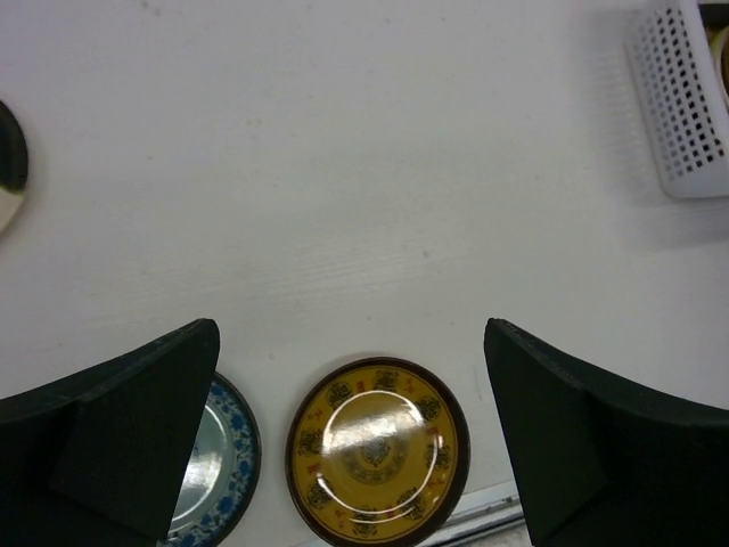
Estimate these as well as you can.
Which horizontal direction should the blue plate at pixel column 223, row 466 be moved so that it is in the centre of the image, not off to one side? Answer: right
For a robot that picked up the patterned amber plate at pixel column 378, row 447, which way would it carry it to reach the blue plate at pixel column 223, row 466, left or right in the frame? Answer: left
